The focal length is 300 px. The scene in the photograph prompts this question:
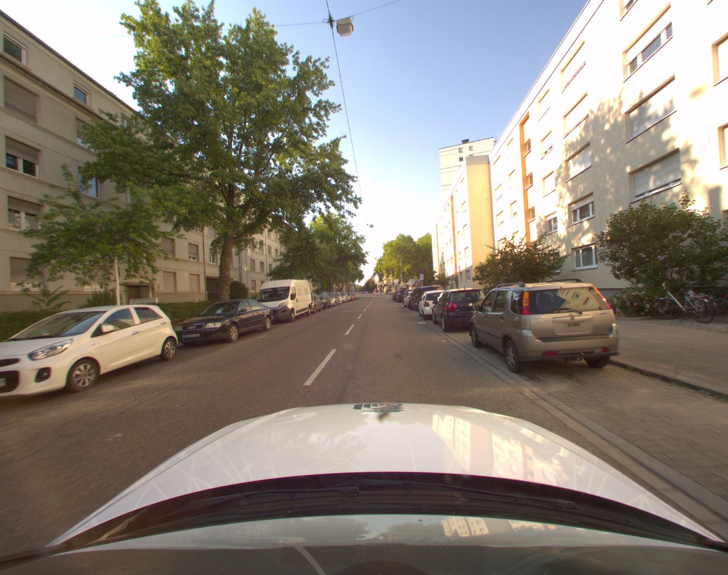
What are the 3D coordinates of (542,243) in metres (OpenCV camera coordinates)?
(11.08, -2.67, 18.26)

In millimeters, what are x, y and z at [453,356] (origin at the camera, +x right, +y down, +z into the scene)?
(1982, 1502, 6534)

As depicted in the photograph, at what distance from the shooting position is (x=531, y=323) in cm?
479

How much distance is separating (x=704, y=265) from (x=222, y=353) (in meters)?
15.2

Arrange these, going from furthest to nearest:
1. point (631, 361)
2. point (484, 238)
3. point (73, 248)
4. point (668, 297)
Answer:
point (484, 238), point (73, 248), point (668, 297), point (631, 361)

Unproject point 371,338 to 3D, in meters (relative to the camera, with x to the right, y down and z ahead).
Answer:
(0.26, 1.59, 9.52)

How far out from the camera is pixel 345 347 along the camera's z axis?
314 inches

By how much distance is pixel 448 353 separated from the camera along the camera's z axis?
681 cm

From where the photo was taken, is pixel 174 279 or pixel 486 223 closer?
pixel 174 279

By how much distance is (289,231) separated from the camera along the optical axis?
2367 centimetres

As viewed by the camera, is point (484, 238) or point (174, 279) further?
point (484, 238)

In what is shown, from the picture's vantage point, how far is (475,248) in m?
33.3

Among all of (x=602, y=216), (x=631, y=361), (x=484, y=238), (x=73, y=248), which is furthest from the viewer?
(x=484, y=238)

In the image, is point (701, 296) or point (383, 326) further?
point (383, 326)

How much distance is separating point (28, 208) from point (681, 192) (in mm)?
30352

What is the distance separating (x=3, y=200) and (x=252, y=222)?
456 inches

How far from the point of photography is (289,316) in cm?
1617

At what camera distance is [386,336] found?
32.4 ft

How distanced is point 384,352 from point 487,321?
8.32 feet

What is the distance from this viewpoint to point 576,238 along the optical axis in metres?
17.7

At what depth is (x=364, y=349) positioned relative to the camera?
25.2 ft

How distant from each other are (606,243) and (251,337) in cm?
1292

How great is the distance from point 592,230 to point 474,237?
17.3 m
